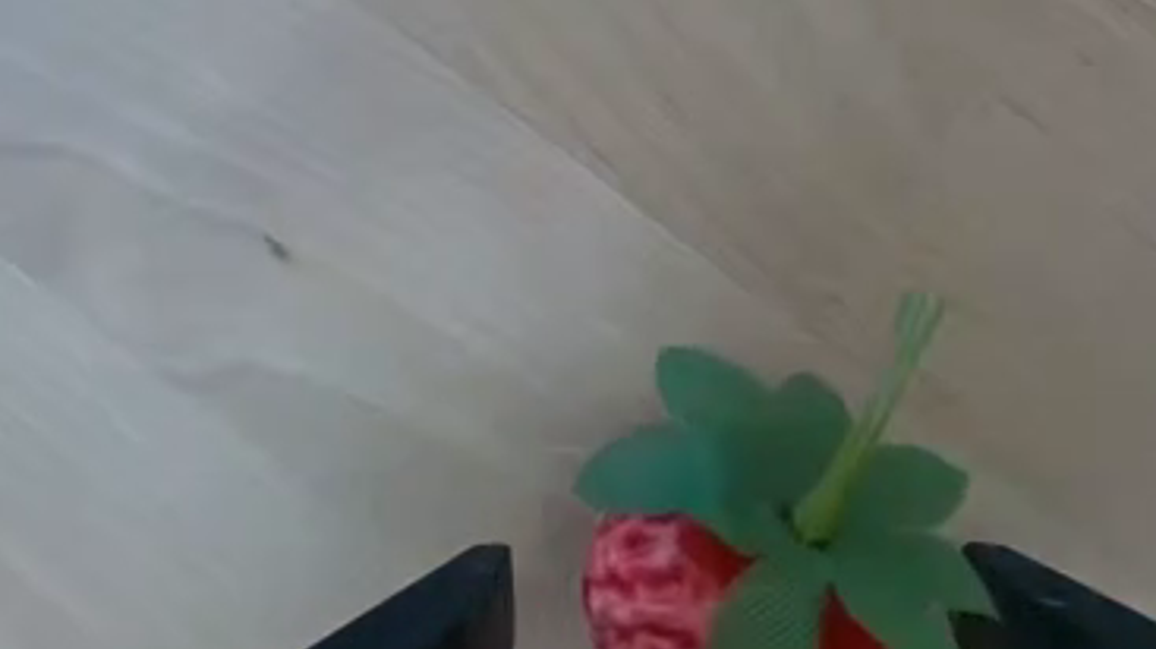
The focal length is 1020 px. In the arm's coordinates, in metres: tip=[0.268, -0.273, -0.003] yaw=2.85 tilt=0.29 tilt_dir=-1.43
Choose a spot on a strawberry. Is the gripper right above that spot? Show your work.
Strawberry: at (735, 612)
Spot straight below the gripper: (746, 594)
Offset right in the image ~ -0.001 m
Offset up in the image ~ 0.002 m
Image right, in the arm's axes = (cos(yaw), sin(yaw)) = (cos(2.85), sin(2.85)) = (-0.958, 0.287)
Image up, in the arm's axes = (-sin(yaw), cos(yaw)) = (-0.287, -0.958)
Move = offset right * image right + offset up * image up = -0.001 * (-0.958, 0.287) + 0.002 * (-0.287, -0.958) = (0.000, -0.002) m
New position = tip + move = (0.268, -0.273) + (0.000, -0.002) = (0.268, -0.275) m
Distance to move = sqrt(0.000**2 + (-0.002)**2) = 0.002 m
Lined up (within 0.02 m)? 0.002 < 0.02, so yes
